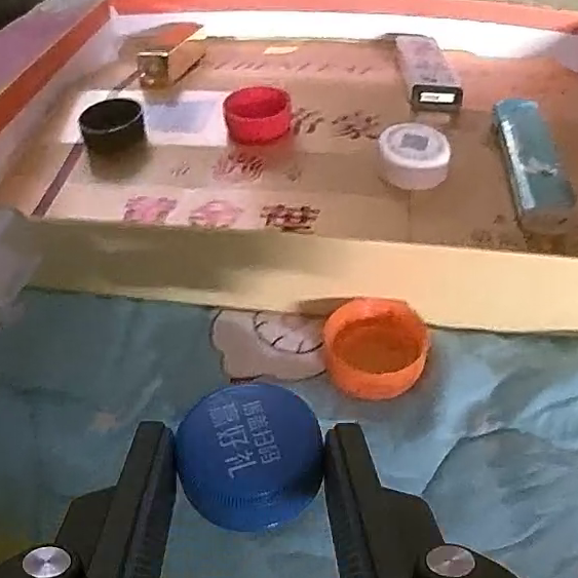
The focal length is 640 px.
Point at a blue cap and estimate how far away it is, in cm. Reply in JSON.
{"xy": [252, 470], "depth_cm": 11.3}
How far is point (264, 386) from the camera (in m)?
0.124
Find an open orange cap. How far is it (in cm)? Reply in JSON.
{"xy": [375, 347], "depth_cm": 18.3}
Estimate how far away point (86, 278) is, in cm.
21.0
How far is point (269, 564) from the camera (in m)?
0.142
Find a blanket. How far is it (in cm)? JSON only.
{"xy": [575, 396], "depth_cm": 16.6}
